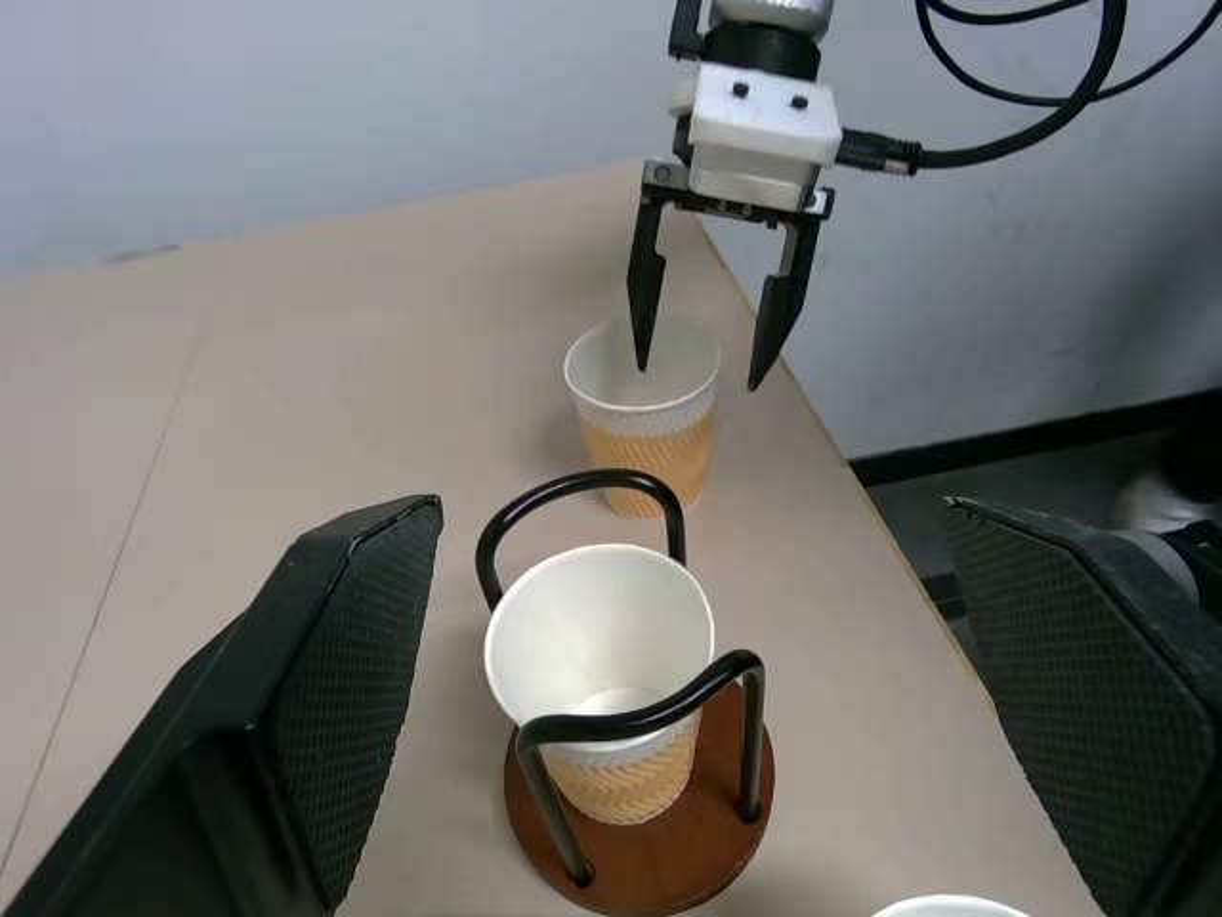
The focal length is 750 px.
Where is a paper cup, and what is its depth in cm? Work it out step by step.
Location: (646, 421)
Edges: (575, 401), (712, 414)
Size in pixels = sqrt((712 - 575)**2 + (414 - 401)**2) = 138 px
Real size ~ 6.2 cm
Distance = focal length * real size / size in pixels = 750 * 6.2 / 138 = 33.7 cm
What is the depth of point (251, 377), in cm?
50.4
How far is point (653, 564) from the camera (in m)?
0.25
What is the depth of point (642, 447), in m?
0.34
